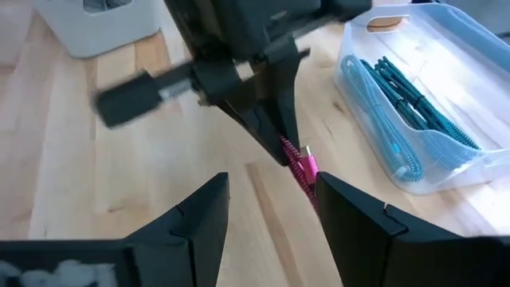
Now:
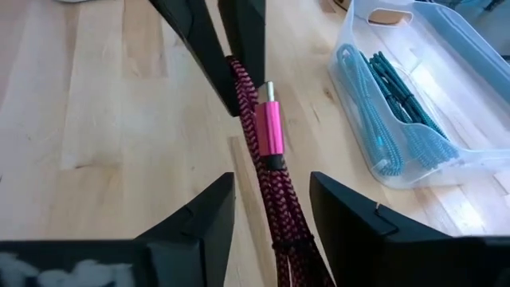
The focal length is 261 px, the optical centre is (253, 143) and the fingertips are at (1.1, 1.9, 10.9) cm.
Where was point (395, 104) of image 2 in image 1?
[407, 108]
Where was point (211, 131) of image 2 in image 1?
[229, 161]
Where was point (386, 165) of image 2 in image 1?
[406, 172]
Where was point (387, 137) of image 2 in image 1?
[403, 143]
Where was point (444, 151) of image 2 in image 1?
[465, 152]
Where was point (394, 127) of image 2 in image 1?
[409, 133]
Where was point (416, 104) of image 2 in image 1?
[428, 105]
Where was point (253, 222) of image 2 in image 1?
[279, 246]
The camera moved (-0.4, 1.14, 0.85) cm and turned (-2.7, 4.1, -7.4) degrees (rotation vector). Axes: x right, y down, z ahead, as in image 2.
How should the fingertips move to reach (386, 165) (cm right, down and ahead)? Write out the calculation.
In image 1: (406, 172)
Lens distortion: small
With the camera's turn undone = (406, 172) rotated by (2.7, -4.1, 7.4) degrees = (377, 176)
Parallax in y = 176 - 165 = 11 px
Pixels from centre = 176 - 143 = 33 px
Depth = (focal length * move down - pixels from centre * move ahead) / parallax = (261 * 1.14 - 33 * 0.85) / 11 = (297.54 - 28.05) / 11 = 269.49 / 11 = 24.5 cm
Right of the camera = (x - centre x) * depth / focal length = (386 - 253) * 24.5 / 261 = 12.5 cm
Down from the camera = (y - centre y) * depth / focal length = (165 - 143) * 24.5 / 261 = 2.1 cm
Offset = (right, down, depth) - fingertips = (12.5, 2.1, 24.5) - (1.1, 1.9, 10.9) = (11.4, 0.2, 13.6) cm
Would the fingertips close on that exact spot? no
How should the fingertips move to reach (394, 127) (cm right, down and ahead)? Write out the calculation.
In image 1: (409, 133)
Lens distortion: small, but there's too little parallax to triangulate reliably
Estimated depth ≈ 22.6 cm
Right of the camera = (x - centre x) * depth / focal length = (394 - 253) * 22.6 / 261 = 12.2 cm
Down from the camera = (y - centre y) * depth / focal length = (127 - 143) * 22.6 / 261 = -1.4 cm
Offset = (right, down, depth) - fingertips = (12.2, -1.4, 22.6) - (1.1, 1.9, 10.9) = (11.1, -3.3, 11.7) cm
Would the fingertips close on that exact spot? no
